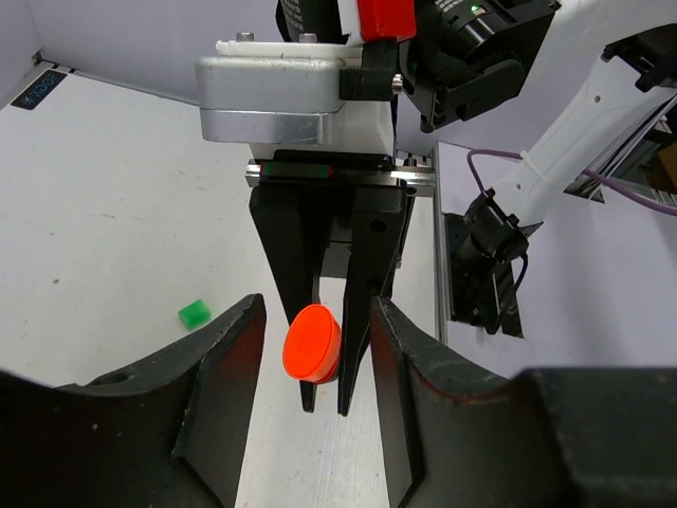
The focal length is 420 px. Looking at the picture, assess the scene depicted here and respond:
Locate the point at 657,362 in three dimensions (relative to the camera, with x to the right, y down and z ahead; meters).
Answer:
(0.494, 0.158, 0.621)

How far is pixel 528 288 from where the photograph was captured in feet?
2.14

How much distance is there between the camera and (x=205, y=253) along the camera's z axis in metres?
0.56

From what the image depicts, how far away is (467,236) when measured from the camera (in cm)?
60.6

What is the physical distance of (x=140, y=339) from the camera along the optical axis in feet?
1.56

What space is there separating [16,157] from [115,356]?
0.35 metres

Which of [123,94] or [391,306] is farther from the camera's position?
[123,94]

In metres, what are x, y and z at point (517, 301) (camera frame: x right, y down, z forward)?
(0.287, 0.066, 0.634)

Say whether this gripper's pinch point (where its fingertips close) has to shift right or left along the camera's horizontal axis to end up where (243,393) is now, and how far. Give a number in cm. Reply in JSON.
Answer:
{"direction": "left", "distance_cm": 2.0}

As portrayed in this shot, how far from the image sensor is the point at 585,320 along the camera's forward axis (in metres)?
0.64

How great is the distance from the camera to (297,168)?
16.9 centimetres

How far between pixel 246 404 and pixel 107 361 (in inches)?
15.78

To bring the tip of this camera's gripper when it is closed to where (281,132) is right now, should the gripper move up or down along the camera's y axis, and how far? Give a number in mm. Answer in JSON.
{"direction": "up", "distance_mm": 53}

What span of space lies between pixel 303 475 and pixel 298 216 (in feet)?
1.18

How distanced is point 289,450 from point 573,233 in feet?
2.07

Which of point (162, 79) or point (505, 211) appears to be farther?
point (162, 79)

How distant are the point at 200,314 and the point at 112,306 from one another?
0.343 feet

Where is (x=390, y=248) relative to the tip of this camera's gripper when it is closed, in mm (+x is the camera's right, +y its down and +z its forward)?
(30, -21, 24)

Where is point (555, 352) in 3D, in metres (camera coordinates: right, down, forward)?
(0.324, 0.137, 0.592)

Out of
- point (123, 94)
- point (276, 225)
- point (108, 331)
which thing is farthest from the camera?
point (123, 94)

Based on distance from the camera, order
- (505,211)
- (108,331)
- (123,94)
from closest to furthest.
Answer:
1. (108,331)
2. (505,211)
3. (123,94)

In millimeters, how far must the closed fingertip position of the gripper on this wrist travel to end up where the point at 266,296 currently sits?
402

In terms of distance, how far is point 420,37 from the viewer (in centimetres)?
21.2

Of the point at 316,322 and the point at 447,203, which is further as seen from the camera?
the point at 447,203

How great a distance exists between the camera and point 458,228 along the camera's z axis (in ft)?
2.22

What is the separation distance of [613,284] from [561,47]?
1.905 ft

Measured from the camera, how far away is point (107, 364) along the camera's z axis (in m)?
0.45
